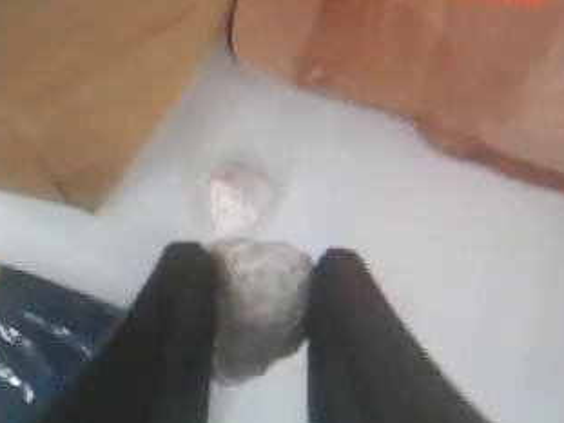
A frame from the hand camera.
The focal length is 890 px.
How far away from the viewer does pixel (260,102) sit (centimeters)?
25.0
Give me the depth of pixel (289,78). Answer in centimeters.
24.0
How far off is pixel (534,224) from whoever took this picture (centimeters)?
24.5
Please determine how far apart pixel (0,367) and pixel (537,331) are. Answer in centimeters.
13.8
